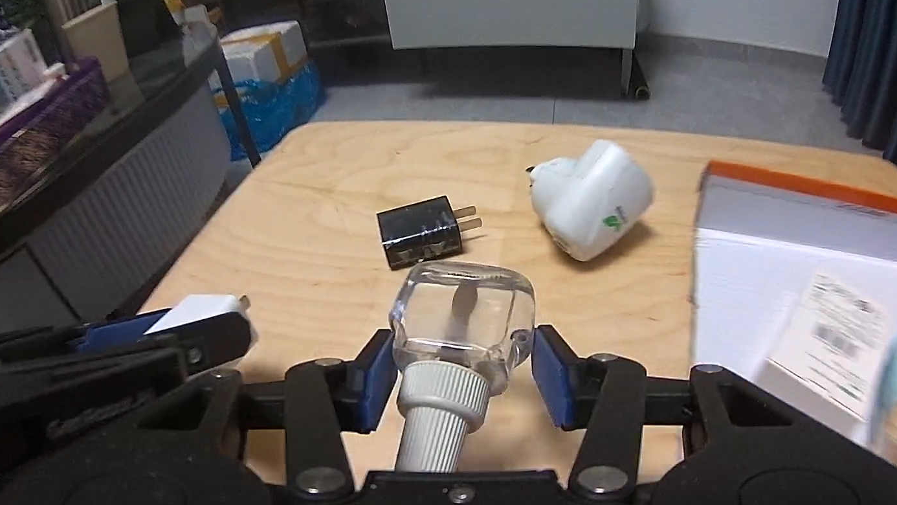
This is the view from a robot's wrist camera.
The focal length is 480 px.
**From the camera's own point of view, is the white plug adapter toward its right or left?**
Right

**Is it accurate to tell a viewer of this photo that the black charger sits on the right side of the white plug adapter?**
No

